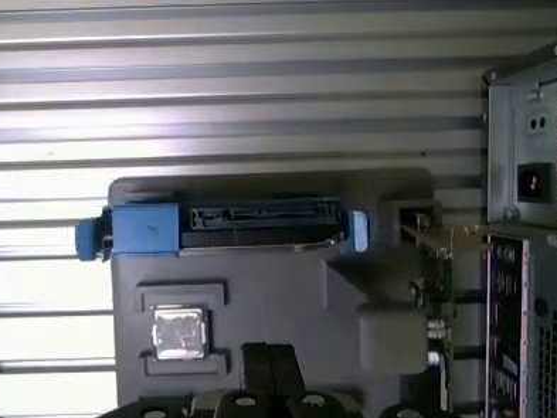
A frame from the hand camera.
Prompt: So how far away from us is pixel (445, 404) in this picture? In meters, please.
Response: approximately 0.311m

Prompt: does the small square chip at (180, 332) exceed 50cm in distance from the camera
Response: nope

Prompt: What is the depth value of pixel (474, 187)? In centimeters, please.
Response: approximately 39.2cm

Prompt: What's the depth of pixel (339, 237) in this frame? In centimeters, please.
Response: approximately 22.4cm

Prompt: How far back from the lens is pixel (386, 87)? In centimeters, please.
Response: approximately 38.3cm

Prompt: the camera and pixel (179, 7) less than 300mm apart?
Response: nope

